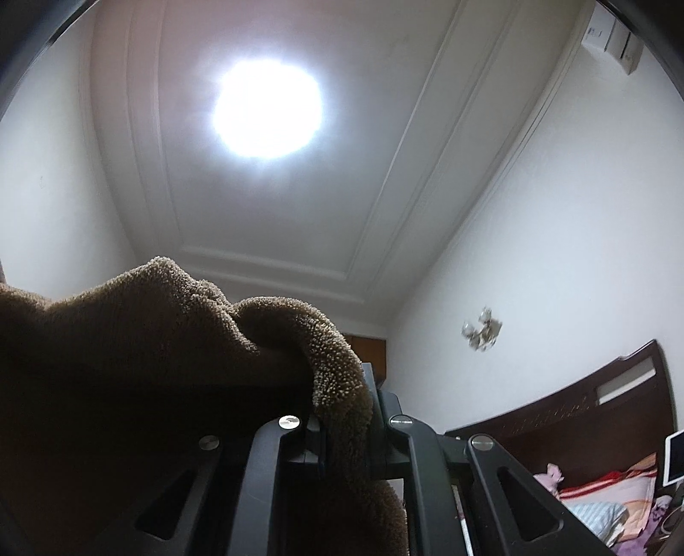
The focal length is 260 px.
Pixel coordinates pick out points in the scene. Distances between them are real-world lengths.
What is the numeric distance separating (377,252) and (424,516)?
263.8 cm

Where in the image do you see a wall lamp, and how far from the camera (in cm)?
(484, 332), 165.0 cm

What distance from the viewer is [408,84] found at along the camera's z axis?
128.0cm

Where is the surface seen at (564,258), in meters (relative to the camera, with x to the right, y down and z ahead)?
(1.148, -0.229, 1.018)

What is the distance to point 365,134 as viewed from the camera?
1.628 meters

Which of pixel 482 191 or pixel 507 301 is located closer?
pixel 507 301

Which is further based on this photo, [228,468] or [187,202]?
[187,202]

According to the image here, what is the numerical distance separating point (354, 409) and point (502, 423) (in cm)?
159.4

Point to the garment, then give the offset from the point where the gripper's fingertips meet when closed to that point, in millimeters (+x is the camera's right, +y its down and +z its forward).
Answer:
(171, 342), offset (-68, -21, -45)

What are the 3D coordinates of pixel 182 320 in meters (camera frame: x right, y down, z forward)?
(-0.061, 0.007, 0.085)

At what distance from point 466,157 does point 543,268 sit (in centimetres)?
105.6

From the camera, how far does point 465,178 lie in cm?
179.7

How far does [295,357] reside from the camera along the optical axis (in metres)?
0.096

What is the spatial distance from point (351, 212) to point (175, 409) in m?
2.299

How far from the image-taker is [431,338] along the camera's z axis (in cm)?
238.6

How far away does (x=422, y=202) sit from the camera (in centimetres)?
206.2

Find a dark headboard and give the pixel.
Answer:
(577,406)

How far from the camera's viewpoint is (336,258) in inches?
106.81

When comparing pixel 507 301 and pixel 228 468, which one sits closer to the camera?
pixel 228 468

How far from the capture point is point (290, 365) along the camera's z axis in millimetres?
95
